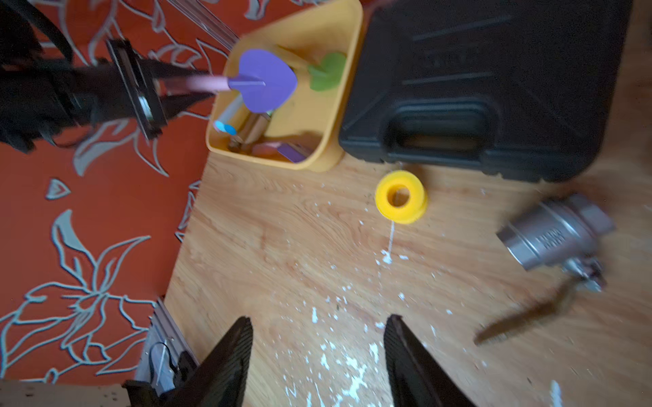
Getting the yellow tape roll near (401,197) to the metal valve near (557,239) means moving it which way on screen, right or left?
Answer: right
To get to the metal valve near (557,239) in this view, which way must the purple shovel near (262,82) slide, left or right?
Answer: right
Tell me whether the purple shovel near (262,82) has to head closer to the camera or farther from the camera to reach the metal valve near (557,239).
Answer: closer
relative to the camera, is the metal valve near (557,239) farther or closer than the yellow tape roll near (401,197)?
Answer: closer
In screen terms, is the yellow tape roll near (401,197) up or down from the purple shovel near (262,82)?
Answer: down
